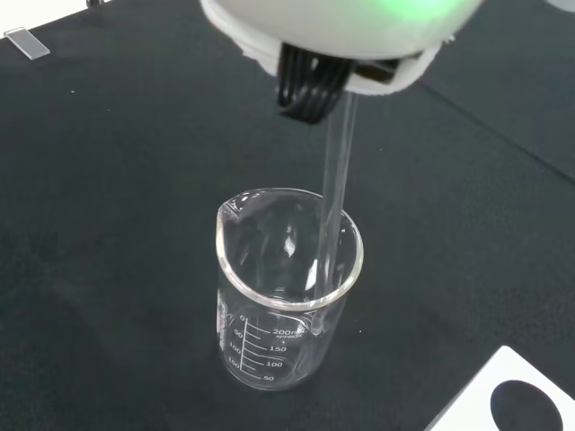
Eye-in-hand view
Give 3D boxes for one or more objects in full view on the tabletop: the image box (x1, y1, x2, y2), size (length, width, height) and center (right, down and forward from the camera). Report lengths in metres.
- clear glass beaker: [217, 189, 363, 391]; [0.067, 0.065, 0.096]; [-0.004, 0.043, 0.288] m

